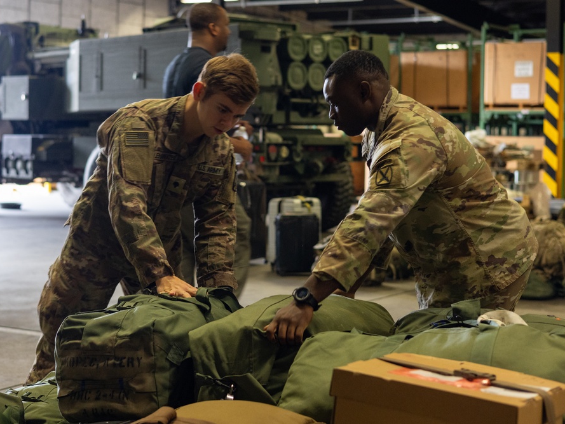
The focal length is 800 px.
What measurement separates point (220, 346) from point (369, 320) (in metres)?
0.52

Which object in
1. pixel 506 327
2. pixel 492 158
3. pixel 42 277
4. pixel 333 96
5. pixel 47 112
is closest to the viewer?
pixel 506 327

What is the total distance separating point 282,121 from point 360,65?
23.1ft

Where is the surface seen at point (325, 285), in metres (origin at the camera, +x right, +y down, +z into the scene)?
(0.12, 0.20, 2.18)

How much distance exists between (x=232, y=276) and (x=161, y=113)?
0.66 metres

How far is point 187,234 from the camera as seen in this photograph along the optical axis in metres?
3.85

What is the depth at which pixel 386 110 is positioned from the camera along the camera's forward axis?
8.10 feet

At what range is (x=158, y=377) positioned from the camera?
2.16 metres

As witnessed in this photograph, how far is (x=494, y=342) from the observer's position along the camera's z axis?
1.89 metres

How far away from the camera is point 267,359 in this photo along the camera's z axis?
2.20 m

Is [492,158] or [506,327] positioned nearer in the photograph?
[506,327]

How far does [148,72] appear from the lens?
9368 mm

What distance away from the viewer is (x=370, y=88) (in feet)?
8.03

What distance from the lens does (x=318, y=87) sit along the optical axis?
9515mm

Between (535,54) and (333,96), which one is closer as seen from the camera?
(333,96)

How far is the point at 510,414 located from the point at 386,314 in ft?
3.53

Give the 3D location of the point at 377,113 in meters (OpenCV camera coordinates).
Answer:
(0.29, -0.30, 2.48)

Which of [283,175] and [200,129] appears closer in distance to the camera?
[200,129]

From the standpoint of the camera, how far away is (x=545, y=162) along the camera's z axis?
1213 centimetres

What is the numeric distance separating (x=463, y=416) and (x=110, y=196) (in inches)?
59.4

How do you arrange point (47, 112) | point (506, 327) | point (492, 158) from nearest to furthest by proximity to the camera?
point (506, 327) → point (492, 158) → point (47, 112)

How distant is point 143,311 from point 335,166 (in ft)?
26.4

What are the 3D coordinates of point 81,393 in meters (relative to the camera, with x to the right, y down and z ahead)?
(-0.55, 0.49, 2.19)
